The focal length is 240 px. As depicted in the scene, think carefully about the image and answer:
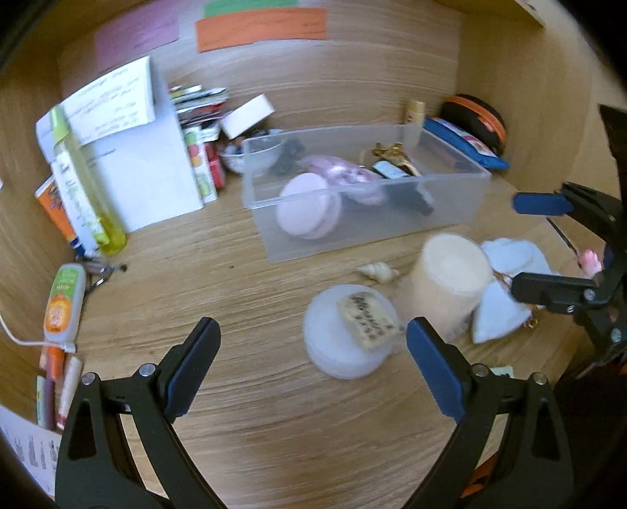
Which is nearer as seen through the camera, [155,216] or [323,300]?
[323,300]

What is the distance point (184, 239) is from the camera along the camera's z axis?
0.852 ft

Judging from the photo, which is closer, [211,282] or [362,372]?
[362,372]

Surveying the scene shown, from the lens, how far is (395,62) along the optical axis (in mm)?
335

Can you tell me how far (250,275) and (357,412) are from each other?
0.496ft

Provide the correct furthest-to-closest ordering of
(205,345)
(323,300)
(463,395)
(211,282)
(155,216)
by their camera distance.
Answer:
(155,216) → (211,282) → (323,300) → (205,345) → (463,395)

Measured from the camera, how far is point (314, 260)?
0.231 meters

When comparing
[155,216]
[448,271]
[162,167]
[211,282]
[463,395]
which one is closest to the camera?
[463,395]

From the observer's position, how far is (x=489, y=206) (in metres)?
0.297

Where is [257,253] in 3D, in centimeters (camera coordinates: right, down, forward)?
(-5.7, 0.0, 23.9)

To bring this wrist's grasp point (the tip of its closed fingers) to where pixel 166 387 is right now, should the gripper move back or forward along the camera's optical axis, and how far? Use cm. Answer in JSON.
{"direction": "back", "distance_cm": 7.2}

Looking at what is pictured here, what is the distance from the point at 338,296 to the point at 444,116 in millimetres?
474

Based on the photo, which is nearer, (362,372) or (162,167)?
(362,372)

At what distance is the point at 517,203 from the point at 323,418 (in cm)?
23.1

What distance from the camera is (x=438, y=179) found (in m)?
0.197

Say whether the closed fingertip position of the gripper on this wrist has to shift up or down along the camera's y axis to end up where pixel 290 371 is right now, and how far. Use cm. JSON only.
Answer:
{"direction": "down", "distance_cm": 5.0}

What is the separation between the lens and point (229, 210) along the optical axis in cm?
29.5

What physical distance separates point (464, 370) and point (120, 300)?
29.5 centimetres

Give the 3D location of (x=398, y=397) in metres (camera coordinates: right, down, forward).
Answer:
(0.059, 0.101, 0.140)

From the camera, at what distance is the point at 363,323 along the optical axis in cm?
14.0

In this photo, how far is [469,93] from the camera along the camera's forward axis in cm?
36.0

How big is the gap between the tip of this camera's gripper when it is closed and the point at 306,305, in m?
0.067

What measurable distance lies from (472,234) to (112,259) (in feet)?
1.531

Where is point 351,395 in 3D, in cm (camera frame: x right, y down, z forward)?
(2.6, 9.8, 14.3)

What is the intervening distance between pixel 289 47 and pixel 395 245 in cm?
34.7

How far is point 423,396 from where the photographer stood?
0.137 metres

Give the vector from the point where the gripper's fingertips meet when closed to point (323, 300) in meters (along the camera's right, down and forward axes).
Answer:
(0.007, -0.003, 0.032)
